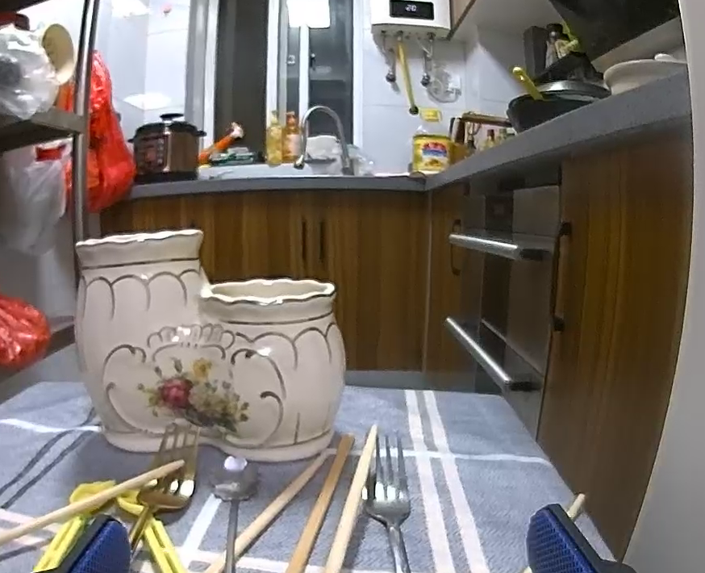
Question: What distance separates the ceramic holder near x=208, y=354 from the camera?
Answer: 0.266 meters

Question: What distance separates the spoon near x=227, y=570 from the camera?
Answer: 0.171 meters

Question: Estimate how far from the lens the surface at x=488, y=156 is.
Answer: 0.923 meters

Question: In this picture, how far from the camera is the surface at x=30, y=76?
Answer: 0.648 meters

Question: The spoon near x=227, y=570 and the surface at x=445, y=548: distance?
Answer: 0.096 meters

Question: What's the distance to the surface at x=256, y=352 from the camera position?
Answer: 0.258 meters

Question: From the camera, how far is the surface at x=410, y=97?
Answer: 2.164 meters

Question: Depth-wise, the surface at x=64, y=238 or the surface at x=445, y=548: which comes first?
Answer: The surface at x=445, y=548

